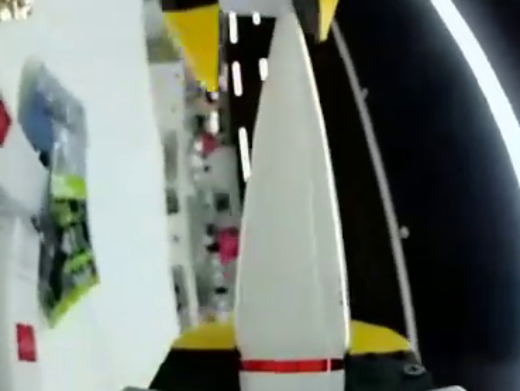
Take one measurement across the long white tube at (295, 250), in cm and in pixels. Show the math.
Physical size ≈ 2.7 cm
Edges: (240, 250), (343, 250)
Apparent size = 343 - 240 = 103 px
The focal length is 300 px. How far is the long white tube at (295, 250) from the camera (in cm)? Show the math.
Distance = focal length × physical size / apparent size = 300 × 2.7 / 103 = 7.9 cm
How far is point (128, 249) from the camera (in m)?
0.385
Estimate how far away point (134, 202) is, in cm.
45.8
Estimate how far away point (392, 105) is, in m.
2.966
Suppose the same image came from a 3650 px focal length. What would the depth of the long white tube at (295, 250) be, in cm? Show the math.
Distance = focal length × physical size / apparent size = 3650 × 2.7 / 103 = 95.7 cm
